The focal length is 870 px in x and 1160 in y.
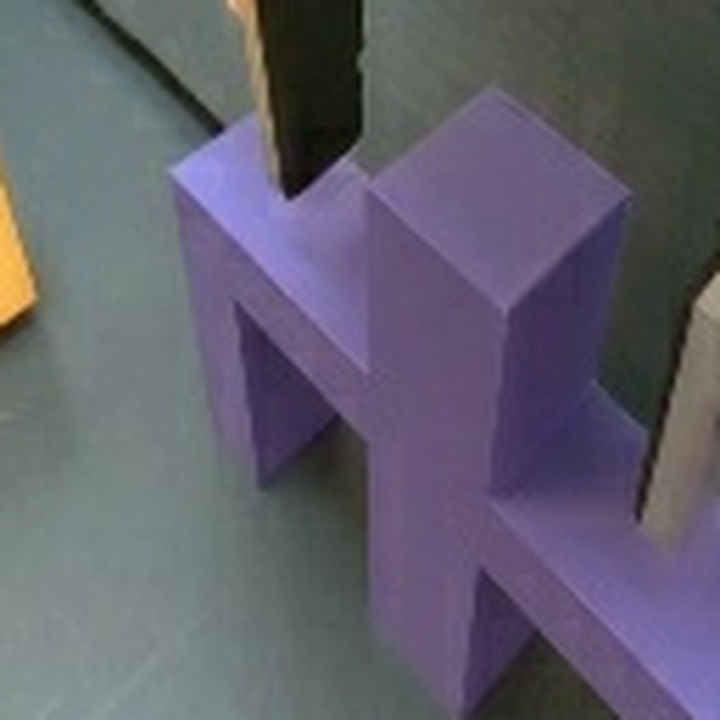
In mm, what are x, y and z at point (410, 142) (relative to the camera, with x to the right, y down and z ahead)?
(15, -47, 260)

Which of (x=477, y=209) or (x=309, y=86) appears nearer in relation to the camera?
(x=477, y=209)

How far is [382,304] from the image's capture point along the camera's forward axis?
15.0 centimetres

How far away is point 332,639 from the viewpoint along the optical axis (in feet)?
0.689

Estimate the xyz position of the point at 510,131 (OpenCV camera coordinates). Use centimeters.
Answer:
(2.5, -2.8, 14.7)

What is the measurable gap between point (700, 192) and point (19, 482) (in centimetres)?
18.4

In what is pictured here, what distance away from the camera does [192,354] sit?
0.261 meters

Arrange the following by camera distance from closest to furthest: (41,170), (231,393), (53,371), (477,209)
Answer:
(477,209), (231,393), (53,371), (41,170)

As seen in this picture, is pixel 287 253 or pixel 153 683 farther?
pixel 153 683

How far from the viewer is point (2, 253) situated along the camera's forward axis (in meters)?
0.252

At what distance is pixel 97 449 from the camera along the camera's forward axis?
0.243m

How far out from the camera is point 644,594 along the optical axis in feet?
0.452

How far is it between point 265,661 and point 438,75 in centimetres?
13.3

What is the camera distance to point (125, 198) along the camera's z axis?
29.9 cm

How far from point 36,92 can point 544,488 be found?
9.84 inches

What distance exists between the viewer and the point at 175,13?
0.320 metres

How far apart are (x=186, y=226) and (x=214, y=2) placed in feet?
0.421

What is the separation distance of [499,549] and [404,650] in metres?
0.060

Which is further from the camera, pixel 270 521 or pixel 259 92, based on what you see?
pixel 270 521

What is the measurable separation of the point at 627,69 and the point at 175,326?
0.139 metres

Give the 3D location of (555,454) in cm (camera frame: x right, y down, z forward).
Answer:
(3.5, 1.3, 15.3)

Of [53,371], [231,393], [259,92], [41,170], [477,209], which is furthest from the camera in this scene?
[41,170]

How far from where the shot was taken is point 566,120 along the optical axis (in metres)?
0.233
